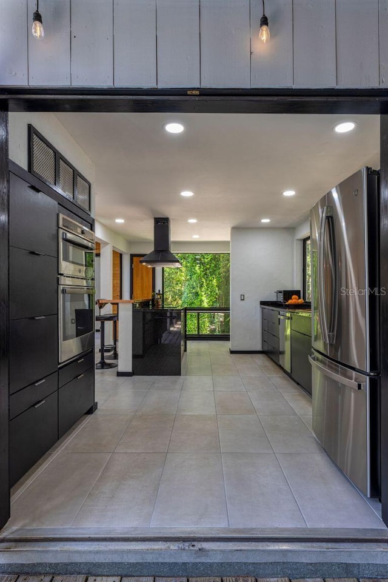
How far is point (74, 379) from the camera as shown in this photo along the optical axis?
2.58 meters

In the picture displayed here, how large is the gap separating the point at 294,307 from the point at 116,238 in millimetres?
4234

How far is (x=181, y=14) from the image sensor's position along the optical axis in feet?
4.33

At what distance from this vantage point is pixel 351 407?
182cm

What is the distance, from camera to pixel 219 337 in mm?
8234

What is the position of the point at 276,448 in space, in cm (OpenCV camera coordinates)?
(62, 118, 232)

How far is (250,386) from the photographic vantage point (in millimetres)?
3996

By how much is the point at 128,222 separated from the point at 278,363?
3682 mm

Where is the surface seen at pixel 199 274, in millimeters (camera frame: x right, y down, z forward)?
(139, -434, 8375)

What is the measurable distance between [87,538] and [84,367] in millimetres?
1563

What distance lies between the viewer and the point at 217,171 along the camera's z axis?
3.33 meters

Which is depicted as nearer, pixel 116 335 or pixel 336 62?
pixel 336 62

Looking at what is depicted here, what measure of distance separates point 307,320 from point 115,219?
379cm

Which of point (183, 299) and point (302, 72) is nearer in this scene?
point (302, 72)

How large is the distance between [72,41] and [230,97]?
72 cm

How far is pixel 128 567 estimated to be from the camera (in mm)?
1351

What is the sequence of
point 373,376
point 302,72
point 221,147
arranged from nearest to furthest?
1. point 302,72
2. point 373,376
3. point 221,147

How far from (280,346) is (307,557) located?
351cm

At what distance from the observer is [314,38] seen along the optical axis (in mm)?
1325

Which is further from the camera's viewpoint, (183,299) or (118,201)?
(183,299)

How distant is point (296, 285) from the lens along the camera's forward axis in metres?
6.22

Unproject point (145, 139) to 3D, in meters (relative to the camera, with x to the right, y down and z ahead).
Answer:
(-0.42, -1.29, 2.64)

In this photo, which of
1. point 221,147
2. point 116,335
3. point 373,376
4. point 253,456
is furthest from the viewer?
point 116,335
